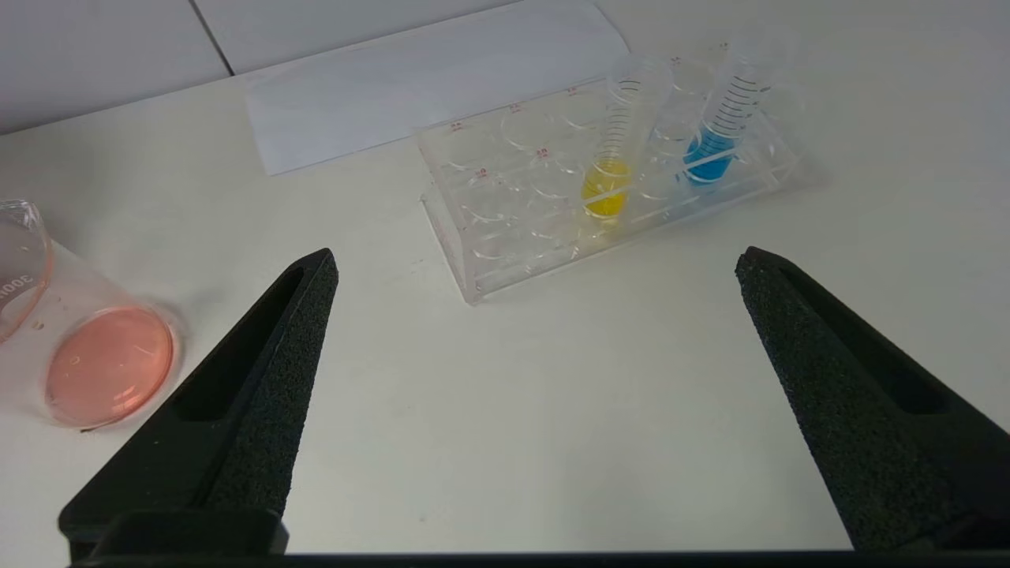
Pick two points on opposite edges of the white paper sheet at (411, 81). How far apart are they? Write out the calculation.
Actual size ≈ 30.6 cm
Opposite edges: (252, 126), (611, 26)
Size in pixels = √((611 − 252)² + (126 − 26)²) = 373 px
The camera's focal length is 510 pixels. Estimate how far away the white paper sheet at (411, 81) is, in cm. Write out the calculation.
Depth = focal length × actual size / size in pixels = 510 × 30.6 / 373 = 41.8 cm
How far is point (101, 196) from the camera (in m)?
0.351
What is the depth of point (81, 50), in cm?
35.1
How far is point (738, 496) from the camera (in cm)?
27.2
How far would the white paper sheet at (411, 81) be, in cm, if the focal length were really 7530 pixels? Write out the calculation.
Depth = focal length × actual size / size in pixels = 7530 × 30.6 / 373 = 617.7 cm
